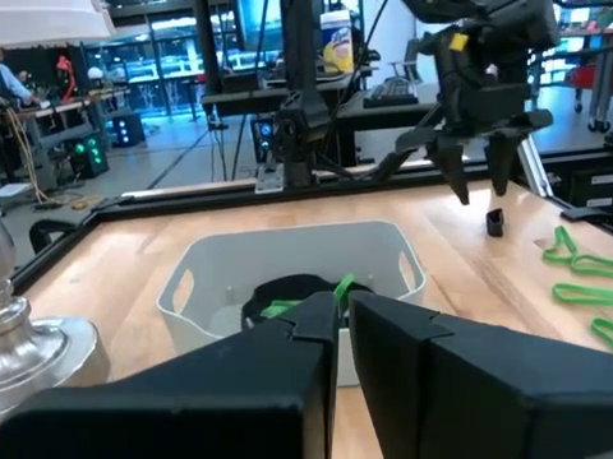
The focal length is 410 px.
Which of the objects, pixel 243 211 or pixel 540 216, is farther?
pixel 243 211

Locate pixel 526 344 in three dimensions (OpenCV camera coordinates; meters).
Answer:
(0.031, 0.016, 0.059)

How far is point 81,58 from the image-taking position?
399.3 centimetres

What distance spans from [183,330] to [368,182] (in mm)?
505

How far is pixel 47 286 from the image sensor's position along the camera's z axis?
51.6 cm

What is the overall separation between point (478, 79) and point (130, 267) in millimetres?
488

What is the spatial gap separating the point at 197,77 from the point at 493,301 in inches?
174.99

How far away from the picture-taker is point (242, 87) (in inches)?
49.56

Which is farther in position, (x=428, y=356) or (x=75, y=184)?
(x=75, y=184)

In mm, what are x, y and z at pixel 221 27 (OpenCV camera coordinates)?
(-253, -600, 1223)

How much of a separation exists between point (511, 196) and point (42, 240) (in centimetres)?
74.0

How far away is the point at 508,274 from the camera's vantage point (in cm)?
43.5

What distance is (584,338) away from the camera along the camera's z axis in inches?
13.14

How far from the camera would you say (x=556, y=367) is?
1.96 inches

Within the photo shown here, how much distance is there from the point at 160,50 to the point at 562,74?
3875mm

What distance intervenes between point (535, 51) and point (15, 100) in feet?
13.971

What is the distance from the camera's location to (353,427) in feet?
0.907

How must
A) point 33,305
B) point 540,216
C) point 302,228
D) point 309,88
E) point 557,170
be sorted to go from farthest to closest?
point 557,170 > point 309,88 > point 540,216 > point 33,305 > point 302,228

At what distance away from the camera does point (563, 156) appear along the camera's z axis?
742 mm

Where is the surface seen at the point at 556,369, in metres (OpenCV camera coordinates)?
(0.030, 0.017, 0.049)

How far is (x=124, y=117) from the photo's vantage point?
4.267m

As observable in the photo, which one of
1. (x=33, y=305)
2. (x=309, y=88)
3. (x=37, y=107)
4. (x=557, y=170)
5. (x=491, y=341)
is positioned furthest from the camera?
(x=37, y=107)

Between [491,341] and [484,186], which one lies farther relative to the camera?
[484,186]
